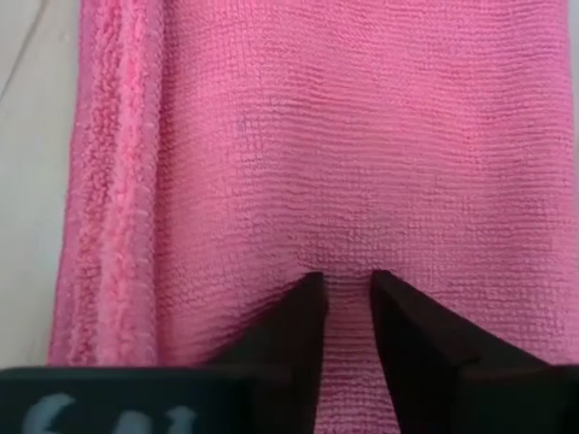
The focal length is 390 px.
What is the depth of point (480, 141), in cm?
11.0
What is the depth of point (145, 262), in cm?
8.6
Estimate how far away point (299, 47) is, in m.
0.101
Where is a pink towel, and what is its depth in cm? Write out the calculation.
Location: (329, 136)
Endpoints: (66, 216), (574, 216)
Span in the image = 574 - 66 = 508 px
Physical span ~ 12.8 cm
Distance = focal length * physical span / span in the image = 390 * 12.8 / 508 = 9.8 cm
